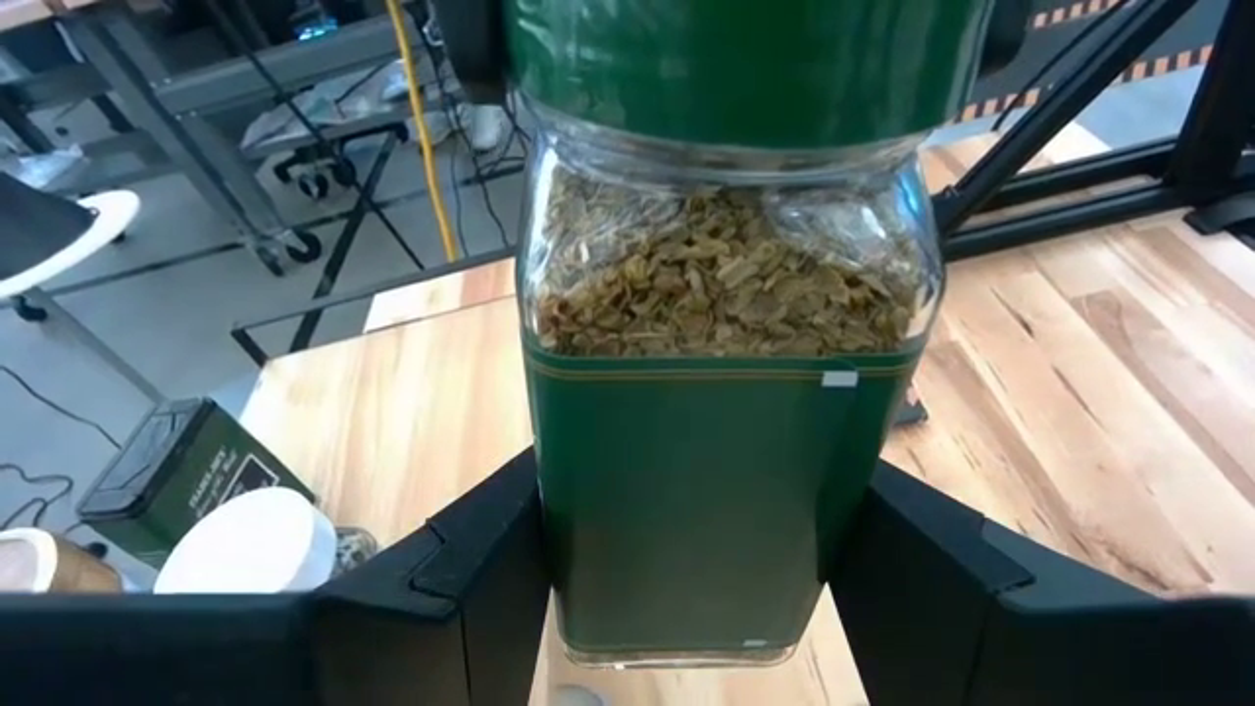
To fit around the green-lidded jar at (734, 273), the fingers should spread 41 mm.
Looking through the camera, the green-lidded jar at (734, 273) is about 63 mm away.
